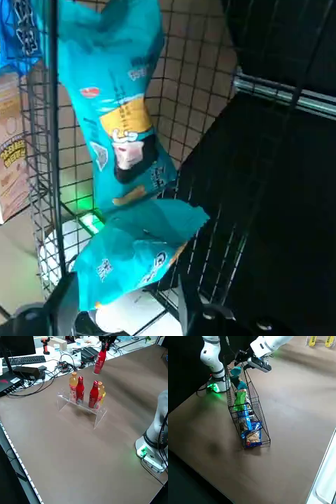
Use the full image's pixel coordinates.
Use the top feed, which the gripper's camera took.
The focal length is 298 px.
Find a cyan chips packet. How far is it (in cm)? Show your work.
Position in the image: (134, 249)
Edges: (101, 228), (163, 275)
Size in pixels = sqrt((163 - 101)^2 + (275 - 228)^2) = 78 px
Actual size: about 4.6 cm
Depth = focal length * actual size / size in pixels = 298 * 4.6 / 78 = 17.6 cm
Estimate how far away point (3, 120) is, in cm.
29.9
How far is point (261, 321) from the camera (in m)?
0.100
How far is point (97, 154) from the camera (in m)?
0.163
